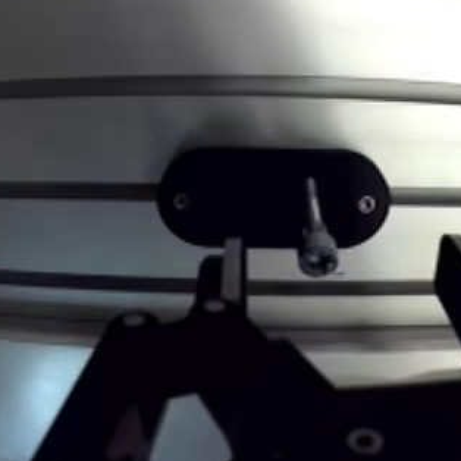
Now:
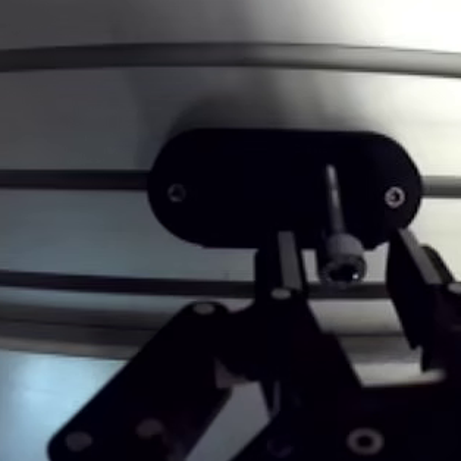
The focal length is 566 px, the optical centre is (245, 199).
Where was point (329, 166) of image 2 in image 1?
[310, 179]
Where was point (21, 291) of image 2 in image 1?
[43, 290]
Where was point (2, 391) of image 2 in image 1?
[22, 382]
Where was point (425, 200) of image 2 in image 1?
[392, 207]
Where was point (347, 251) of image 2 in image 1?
[324, 247]
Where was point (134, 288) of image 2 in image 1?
[143, 287]
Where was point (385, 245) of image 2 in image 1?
[361, 247]
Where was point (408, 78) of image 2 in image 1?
[378, 103]
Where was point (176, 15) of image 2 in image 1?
[183, 52]
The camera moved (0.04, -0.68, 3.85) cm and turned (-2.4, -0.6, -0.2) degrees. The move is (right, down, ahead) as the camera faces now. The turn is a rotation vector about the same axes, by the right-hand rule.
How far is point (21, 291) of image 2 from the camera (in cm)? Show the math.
Same point in image 1: (43, 290)
Lens distortion: too large to triangulate
Estimated depth ≈ 24.5 cm
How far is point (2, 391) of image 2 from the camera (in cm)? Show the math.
Same point in image 1: (22, 382)
Lens distortion: too large to triangulate
Estimated depth ≈ 25.9 cm
